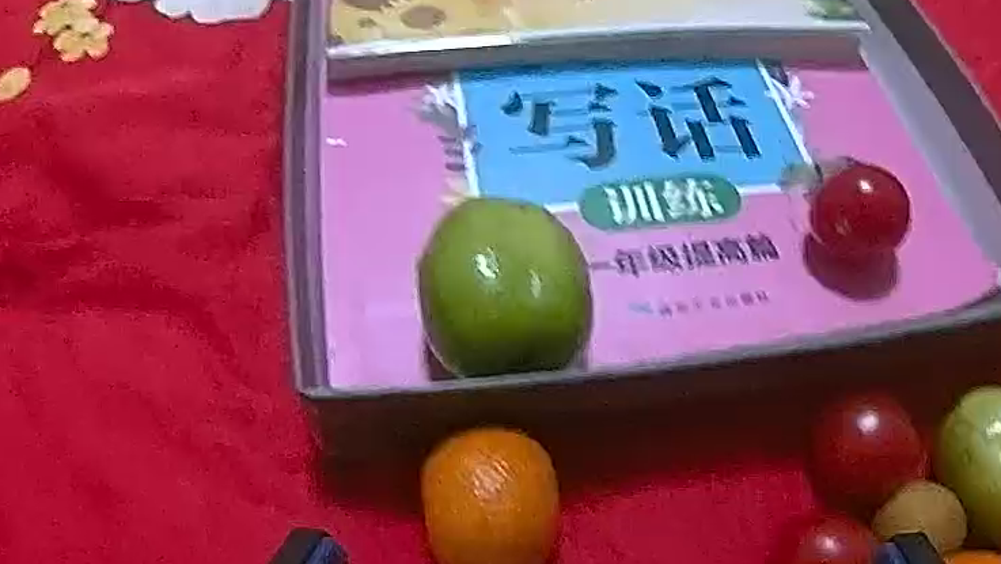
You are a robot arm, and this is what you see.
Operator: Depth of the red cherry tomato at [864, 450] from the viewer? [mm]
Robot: About 212 millimeters from the camera.
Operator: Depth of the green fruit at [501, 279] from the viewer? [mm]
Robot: About 194 millimeters from the camera.
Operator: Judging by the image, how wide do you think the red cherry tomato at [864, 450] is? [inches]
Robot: Somewhere near 1.2 inches.
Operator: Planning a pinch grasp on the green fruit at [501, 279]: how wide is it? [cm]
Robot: Just about 4.1 centimeters.
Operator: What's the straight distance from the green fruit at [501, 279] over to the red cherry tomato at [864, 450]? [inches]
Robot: That's roughly 4.1 inches.
